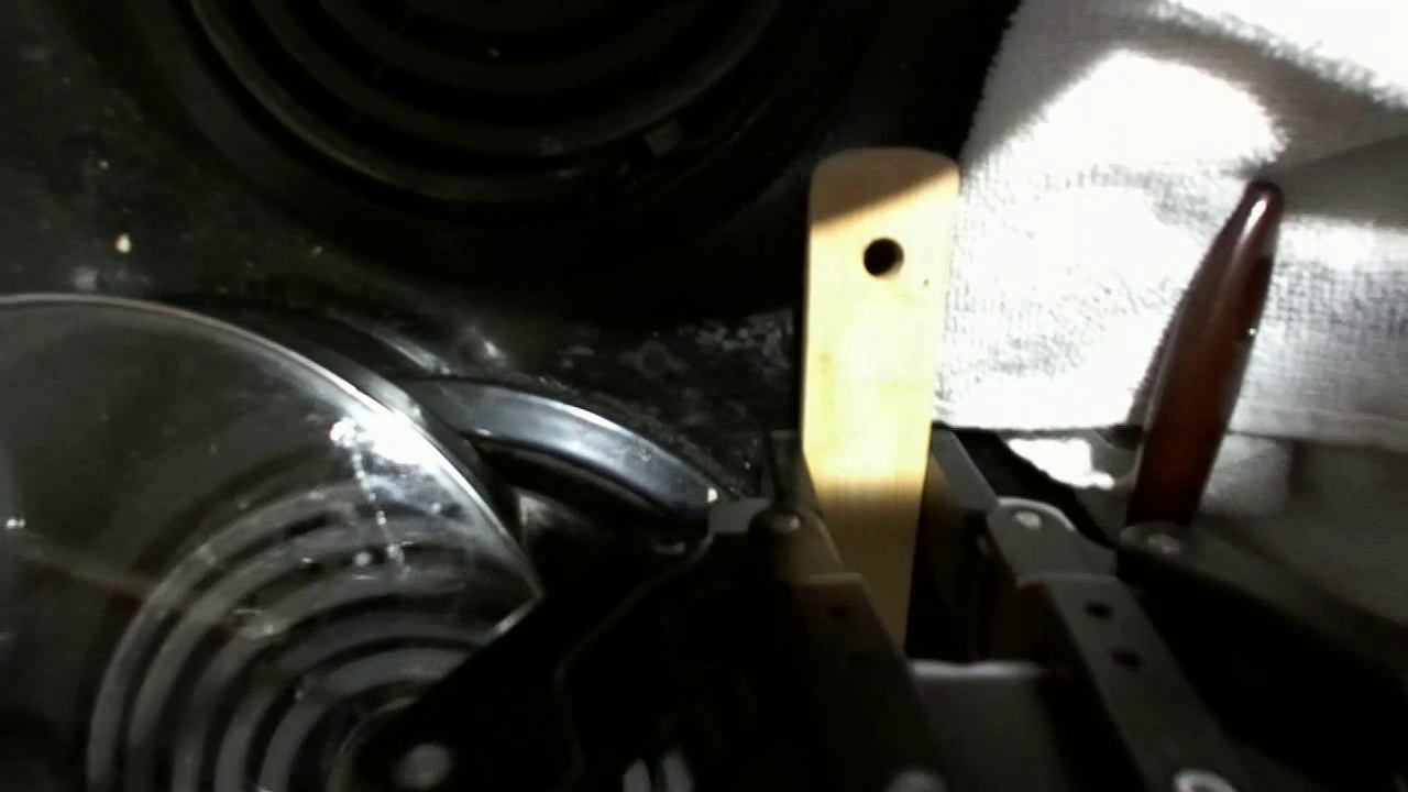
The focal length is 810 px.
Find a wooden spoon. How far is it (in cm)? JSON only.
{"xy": [877, 364], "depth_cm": 14.9}
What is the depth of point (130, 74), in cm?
19.3
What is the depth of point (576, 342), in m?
0.201
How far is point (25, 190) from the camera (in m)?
0.200
